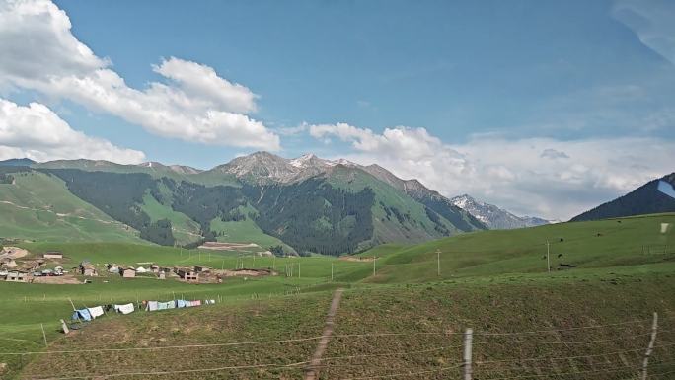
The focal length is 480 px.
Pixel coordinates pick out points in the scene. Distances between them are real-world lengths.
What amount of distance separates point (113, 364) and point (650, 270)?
62.4 metres

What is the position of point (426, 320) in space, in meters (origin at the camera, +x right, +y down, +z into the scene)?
(7.79, 11.36, 41.84)

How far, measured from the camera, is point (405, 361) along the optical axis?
33.5 m

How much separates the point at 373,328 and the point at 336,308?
5.85 meters

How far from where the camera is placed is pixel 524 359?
113 feet

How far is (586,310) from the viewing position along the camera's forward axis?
4466cm

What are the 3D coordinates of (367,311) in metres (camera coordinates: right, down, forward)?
(2.74, 11.04, 43.66)

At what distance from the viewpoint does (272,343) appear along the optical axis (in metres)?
37.9

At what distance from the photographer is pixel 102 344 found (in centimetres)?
4081

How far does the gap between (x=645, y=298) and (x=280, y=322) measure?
118 feet

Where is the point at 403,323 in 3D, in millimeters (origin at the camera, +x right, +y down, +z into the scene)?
(5649, 11468, 41312)

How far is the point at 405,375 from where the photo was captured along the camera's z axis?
31.4 metres

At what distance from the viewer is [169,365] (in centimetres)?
3566

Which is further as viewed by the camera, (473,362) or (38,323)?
(38,323)

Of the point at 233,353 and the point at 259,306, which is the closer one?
the point at 233,353

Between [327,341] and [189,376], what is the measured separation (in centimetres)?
1006

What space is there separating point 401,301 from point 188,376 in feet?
69.4

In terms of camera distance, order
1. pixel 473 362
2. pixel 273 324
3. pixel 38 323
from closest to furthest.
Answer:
pixel 473 362 < pixel 273 324 < pixel 38 323

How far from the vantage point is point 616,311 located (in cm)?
4462

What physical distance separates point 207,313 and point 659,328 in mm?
40550

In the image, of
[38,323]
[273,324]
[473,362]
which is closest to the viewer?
[473,362]

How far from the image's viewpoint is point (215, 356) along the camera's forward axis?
1452 inches

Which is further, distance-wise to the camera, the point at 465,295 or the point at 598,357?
the point at 465,295
